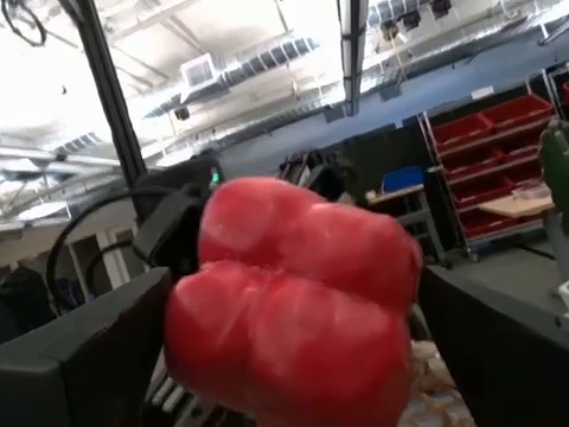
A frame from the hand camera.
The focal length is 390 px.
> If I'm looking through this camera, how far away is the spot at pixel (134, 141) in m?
0.7m
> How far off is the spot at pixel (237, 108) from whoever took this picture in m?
4.8m
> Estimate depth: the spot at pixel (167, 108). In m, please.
4.3m
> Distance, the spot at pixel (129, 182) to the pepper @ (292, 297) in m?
0.7m
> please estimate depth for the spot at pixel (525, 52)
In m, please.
4.5m
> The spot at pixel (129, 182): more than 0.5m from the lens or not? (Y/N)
Y
